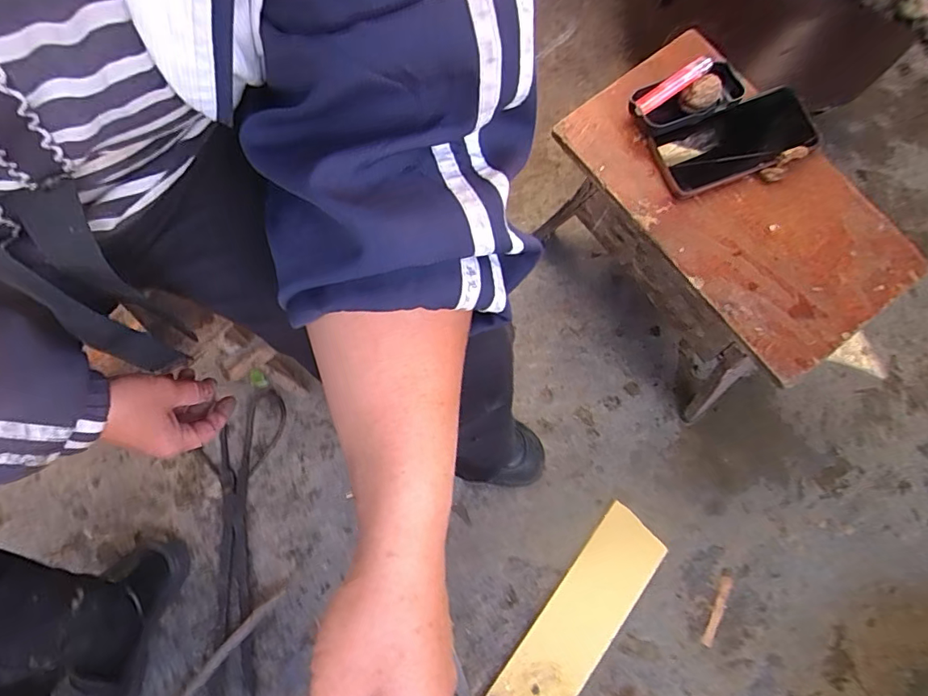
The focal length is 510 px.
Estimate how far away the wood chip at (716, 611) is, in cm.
63.3
